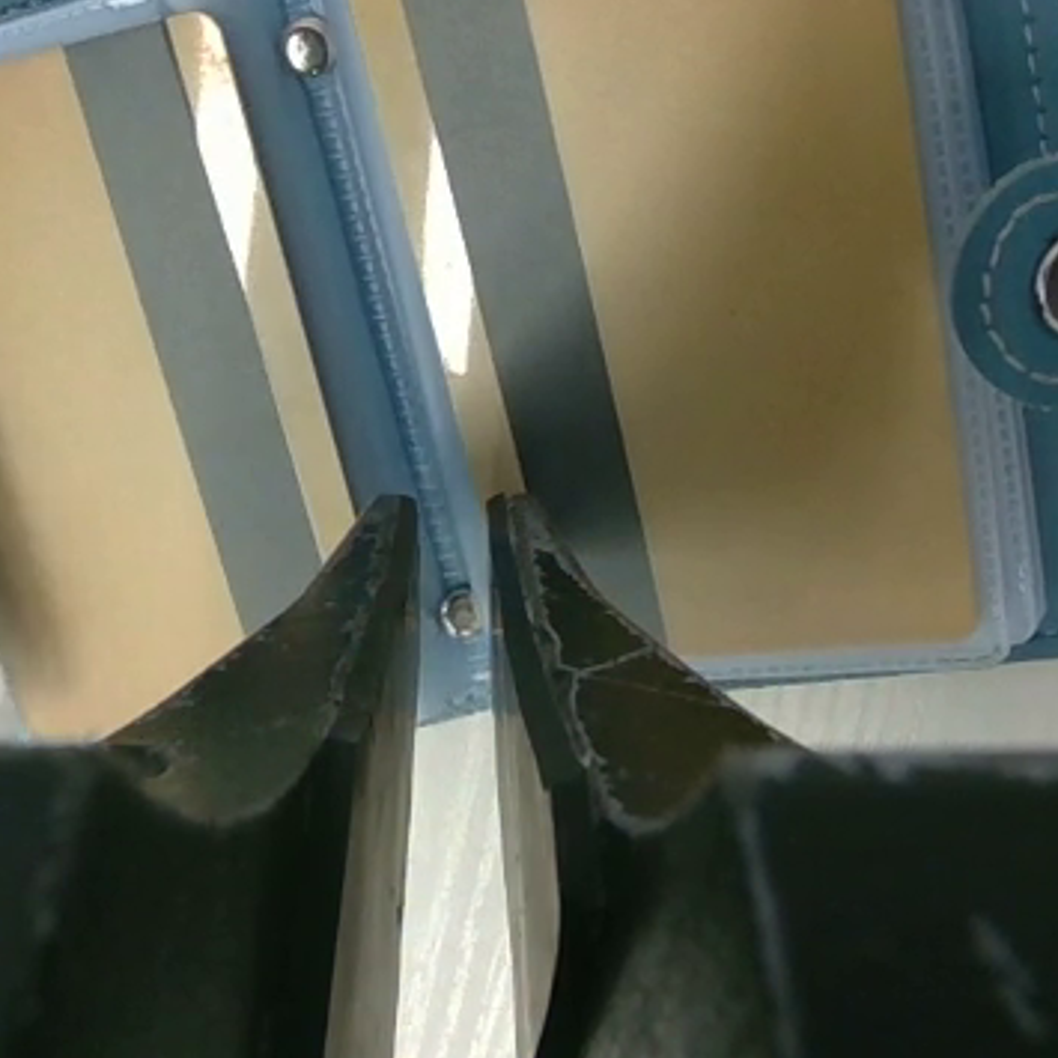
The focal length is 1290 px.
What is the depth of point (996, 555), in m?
0.140
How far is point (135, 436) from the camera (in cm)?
15.7
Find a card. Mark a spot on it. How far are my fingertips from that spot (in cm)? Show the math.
Where the fingertips would meet: at (447, 519), depth ≈ 15.0 cm
Card: at (630, 49), depth ≈ 13.0 cm
Ahead = object depth − fingertip depth = 13.0 − 15.0 = -2.0 cm
Right of the fingertips ≈ 1.9 cm
Down from the fingertips ≈ -4.9 cm
Total distance = √(ahead² + right² + down²) = √((-2.0)² + 1.9² + (-4.9)²) = 5.6 cm
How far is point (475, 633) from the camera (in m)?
0.159
